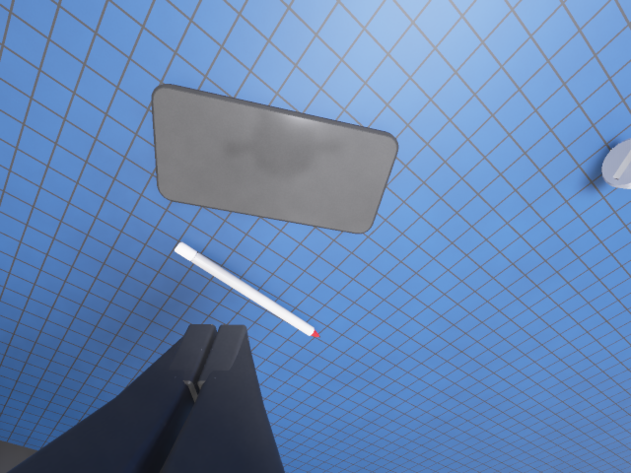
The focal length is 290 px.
How far does the phone at (268,160) lie from the point of view of this shot?
0.175 meters.
If I'm looking through this camera, how far away is the pen at (244,289)?
0.225 meters.
How much more remote from the camera is the surface at (248,240) than the surface at (343,60)?
0.055 meters.
How far is the surface at (353,360) from where the picture was taken?
0.282 meters.
What depth does the camera see the surface at (176,282) at?
0.230 meters.
what depth is the surface at (622,28) at
0.152 meters.
camera to the surface at (413,429) distance pls
0.347 meters.
